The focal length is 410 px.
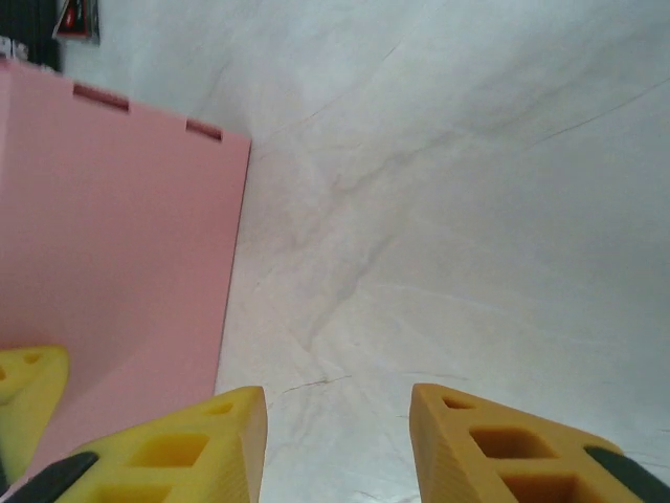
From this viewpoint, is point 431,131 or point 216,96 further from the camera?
point 216,96

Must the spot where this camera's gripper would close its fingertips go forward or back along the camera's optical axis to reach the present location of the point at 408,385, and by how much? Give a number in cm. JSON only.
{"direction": "forward", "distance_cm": 6.2}

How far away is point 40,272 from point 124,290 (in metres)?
0.03

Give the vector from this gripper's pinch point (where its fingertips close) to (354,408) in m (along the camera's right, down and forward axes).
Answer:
(0.008, 0.029, 0.076)

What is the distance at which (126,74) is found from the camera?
0.29 m

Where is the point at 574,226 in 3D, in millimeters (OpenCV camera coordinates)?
(75, -8, 126)

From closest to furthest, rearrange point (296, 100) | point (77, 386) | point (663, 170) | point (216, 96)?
point (663, 170)
point (77, 386)
point (296, 100)
point (216, 96)

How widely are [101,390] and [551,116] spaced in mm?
200

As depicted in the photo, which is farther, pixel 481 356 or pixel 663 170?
pixel 481 356

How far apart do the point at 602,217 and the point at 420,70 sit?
0.08 m

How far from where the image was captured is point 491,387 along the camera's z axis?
0.453ft

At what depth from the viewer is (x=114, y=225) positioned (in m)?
0.16

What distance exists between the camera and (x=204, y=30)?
238 mm

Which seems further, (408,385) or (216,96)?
(216,96)

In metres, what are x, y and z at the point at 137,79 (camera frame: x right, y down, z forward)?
(-0.131, -0.118, 0.278)

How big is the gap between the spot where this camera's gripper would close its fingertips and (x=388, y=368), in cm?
7.1

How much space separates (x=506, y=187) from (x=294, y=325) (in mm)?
106

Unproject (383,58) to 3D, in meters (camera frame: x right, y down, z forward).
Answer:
(0.022, -0.080, 0.168)

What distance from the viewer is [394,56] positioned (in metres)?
0.17

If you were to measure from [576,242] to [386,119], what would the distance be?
0.08 meters

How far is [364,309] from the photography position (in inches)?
6.60

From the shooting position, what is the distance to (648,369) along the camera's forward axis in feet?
0.37

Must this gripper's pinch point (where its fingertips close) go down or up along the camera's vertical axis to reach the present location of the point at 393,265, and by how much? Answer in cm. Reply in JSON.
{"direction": "up", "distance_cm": 3.0}

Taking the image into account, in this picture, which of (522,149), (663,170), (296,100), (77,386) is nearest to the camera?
(663,170)

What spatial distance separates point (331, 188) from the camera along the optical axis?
0.18 m

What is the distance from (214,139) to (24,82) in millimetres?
75

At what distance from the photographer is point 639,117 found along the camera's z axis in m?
0.12
